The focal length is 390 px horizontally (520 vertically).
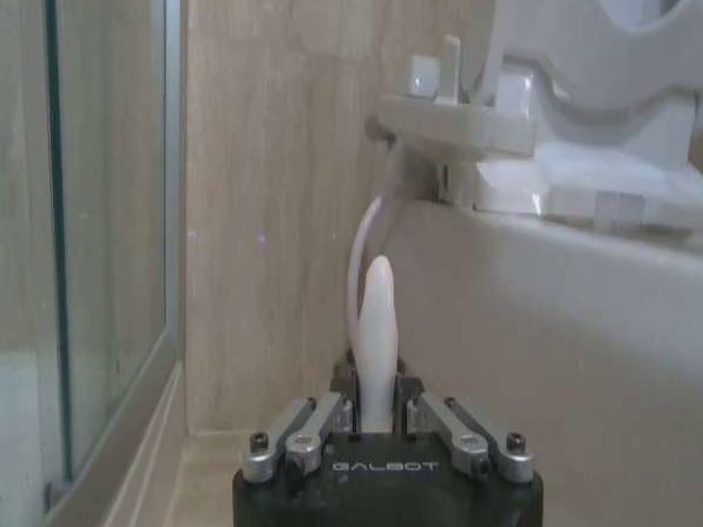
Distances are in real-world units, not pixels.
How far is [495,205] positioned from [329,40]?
45.8 cm

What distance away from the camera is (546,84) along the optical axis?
1.604 feet

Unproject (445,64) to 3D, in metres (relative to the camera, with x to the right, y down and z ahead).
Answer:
(0.142, -0.225, 0.576)

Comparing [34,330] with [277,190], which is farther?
[277,190]

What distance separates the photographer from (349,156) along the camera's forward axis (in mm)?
776

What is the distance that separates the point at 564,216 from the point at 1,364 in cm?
60.3

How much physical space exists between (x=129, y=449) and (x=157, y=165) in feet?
1.163

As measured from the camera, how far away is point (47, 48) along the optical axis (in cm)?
33.3

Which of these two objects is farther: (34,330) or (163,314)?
(163,314)

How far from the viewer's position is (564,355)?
0.320 metres

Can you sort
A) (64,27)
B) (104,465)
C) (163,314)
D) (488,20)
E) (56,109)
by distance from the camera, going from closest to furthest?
(56,109)
(64,27)
(488,20)
(104,465)
(163,314)

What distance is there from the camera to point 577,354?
0.310m

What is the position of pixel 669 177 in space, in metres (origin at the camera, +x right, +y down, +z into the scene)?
(0.457, -0.093, 0.534)

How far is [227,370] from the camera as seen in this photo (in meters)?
0.757

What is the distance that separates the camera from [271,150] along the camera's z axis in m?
0.742

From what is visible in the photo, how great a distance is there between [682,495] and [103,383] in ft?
2.075

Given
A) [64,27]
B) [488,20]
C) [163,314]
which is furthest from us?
[163,314]

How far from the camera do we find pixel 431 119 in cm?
37.6

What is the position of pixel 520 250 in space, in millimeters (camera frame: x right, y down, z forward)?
(165, -9, 366)

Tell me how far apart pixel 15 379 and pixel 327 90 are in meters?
0.581

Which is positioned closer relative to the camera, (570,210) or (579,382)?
(579,382)

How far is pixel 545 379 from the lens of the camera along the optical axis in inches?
13.15

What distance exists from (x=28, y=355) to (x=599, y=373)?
498 mm
